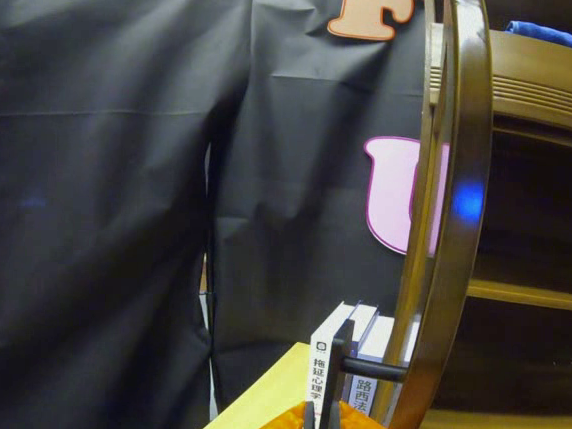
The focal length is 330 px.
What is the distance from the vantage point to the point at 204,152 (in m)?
0.578

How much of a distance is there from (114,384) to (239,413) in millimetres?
248

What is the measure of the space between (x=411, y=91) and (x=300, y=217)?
1.320 ft

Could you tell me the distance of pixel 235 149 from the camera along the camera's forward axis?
0.637 metres

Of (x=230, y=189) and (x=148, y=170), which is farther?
(x=230, y=189)

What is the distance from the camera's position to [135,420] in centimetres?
47.4

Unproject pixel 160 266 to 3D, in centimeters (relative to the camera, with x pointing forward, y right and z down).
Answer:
(54.5, -23.1, 10.0)

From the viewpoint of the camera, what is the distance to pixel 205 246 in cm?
64.2

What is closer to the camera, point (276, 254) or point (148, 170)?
point (148, 170)

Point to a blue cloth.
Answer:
(559,39)

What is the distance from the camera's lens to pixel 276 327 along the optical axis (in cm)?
69.8

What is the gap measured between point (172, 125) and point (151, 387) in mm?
575

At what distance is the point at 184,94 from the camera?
0.527 m

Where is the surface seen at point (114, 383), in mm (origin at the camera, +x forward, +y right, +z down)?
(447, -330, 329)

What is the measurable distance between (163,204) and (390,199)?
440 mm

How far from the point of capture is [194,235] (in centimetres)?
60.8

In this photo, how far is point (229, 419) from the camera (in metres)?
0.471
